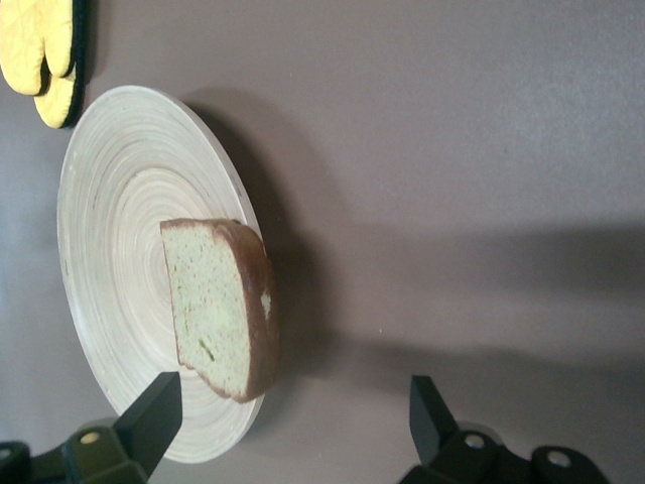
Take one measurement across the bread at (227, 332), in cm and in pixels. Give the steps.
Real span ≈ 10.6 cm
Opposite edges: (212, 220), (237, 400)
Span in pixels = √((237 − 212)² + (400 − 220)²) = 182 px
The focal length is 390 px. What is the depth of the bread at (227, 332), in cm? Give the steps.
Depth = focal length × real span ÷ span in pixels = 390 × 10.6 ÷ 182 = 22.7 cm
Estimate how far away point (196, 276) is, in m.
0.25
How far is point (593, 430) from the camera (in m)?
0.17
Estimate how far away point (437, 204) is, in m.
0.20
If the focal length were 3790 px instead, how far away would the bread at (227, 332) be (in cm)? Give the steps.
Depth = focal length × real span ÷ span in pixels = 3790 × 10.6 ÷ 182 = 220.7 cm
